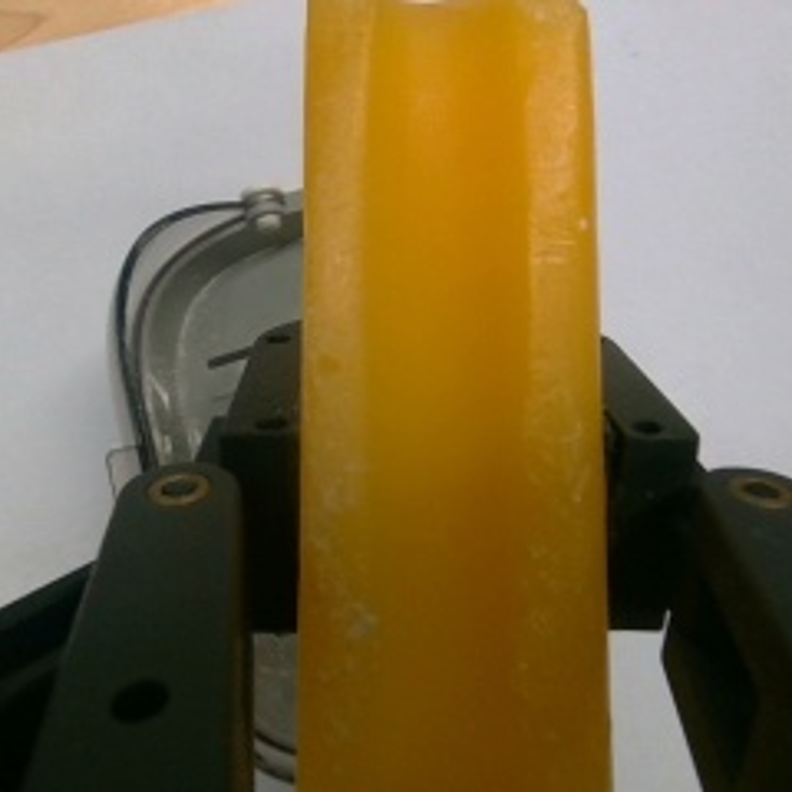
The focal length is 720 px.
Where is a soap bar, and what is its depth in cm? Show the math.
Pixel: (453, 476)
Opposite edges: (305, 396), (598, 396)
Size in pixels = 598 − 305 = 293 px
Real size ≈ 3.2 cm
Distance = focal length × real size ÷ size in pixels = 720 × 3.2 ÷ 293 = 7.9 cm
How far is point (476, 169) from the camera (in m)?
0.077
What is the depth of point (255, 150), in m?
0.221
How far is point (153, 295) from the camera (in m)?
0.167
